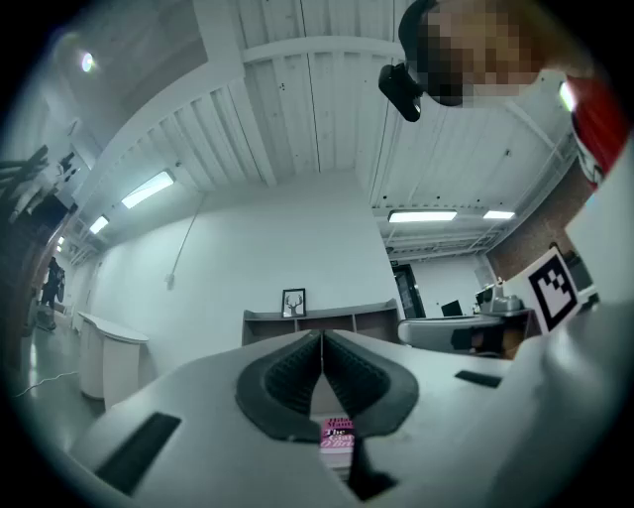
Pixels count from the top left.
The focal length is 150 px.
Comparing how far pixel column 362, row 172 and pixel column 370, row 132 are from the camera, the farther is pixel column 362, row 172.
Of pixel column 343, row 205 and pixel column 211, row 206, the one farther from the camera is pixel column 211, row 206.
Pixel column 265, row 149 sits one hundred twenty-two centimetres from the camera.
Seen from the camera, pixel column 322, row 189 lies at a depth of one hundred forty-nine centimetres.
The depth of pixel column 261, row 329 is eighty-four centimetres.
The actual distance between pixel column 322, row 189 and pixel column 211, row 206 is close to one hundred thirty-five centimetres.
